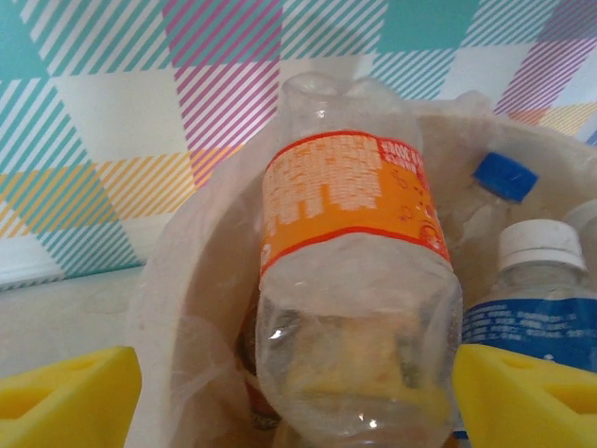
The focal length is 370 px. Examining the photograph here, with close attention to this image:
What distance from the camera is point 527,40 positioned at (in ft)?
1.201

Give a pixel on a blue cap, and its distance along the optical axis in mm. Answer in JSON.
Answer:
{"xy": [504, 177], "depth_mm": 204}

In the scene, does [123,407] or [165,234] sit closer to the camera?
[123,407]

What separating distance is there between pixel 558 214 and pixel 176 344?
235 millimetres

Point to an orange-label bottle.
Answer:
(350, 196)

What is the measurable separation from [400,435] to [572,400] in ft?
0.200

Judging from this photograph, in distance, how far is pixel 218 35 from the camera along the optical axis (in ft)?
0.912

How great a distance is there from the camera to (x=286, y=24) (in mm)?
286

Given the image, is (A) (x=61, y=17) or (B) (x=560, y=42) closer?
(A) (x=61, y=17)

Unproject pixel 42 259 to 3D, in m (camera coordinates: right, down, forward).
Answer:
(-0.294, 0.041, 0.418)

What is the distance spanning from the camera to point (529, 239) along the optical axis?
155 millimetres

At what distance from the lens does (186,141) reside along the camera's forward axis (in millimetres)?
348

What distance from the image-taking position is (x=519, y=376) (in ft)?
0.235

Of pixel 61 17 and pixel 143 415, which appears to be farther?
pixel 61 17

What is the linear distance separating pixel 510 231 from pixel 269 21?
228 mm

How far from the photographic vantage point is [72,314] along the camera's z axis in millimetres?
418

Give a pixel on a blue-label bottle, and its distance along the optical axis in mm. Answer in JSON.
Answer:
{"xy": [530, 318], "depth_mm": 131}

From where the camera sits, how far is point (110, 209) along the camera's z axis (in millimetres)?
388

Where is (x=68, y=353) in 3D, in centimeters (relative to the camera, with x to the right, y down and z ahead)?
(-24.9, 13.9, 39.3)

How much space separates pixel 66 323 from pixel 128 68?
0.298 metres
